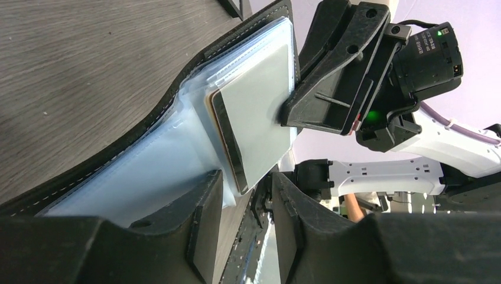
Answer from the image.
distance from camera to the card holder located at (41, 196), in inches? 3.2 in.
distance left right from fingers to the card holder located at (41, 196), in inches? 2.6 in left.
